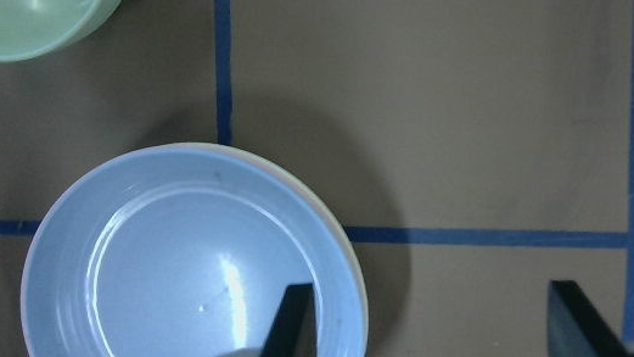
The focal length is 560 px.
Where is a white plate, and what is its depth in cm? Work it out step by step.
Location: (162, 262)
Edge pixels: (24, 270), (359, 270)
Span in pixels = 359 − 24 = 335 px
True span ≈ 19.2 cm
Depth = focal length × true span / span in pixels = 560 × 19.2 / 335 = 32.1 cm
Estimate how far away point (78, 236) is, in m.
0.338
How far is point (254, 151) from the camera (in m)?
0.344
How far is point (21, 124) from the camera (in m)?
0.359
